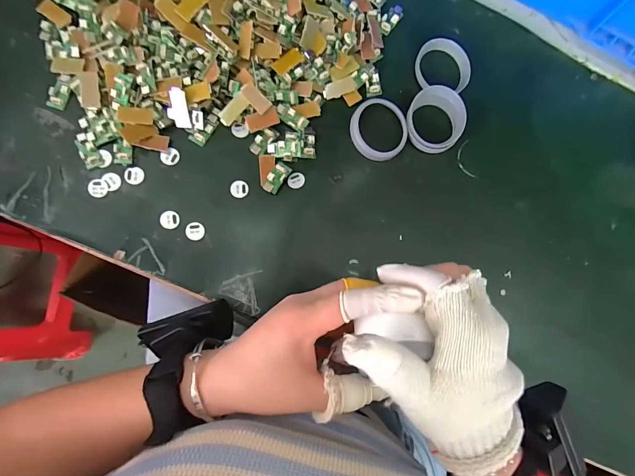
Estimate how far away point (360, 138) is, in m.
0.341
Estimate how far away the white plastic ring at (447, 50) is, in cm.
36.3
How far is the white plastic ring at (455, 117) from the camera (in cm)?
35.4
